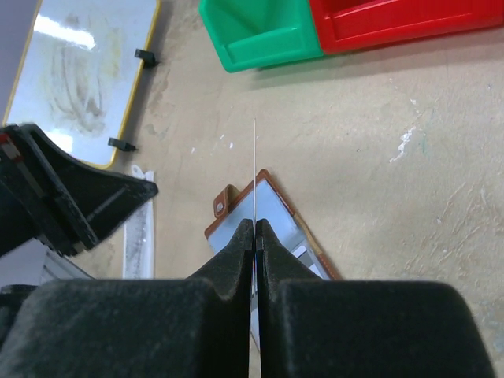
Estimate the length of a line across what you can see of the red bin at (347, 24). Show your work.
True size ≈ 11.1 cm
Edges: (316, 26), (485, 26)
Apparent size = 485 - 316 = 169 px
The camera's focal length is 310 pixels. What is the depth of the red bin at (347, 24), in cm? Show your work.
Distance = focal length × true size / apparent size = 310 × 11.1 / 169 = 20.4 cm
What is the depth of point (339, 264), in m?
0.24
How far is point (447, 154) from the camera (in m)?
0.21
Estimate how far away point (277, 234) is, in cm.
27.5
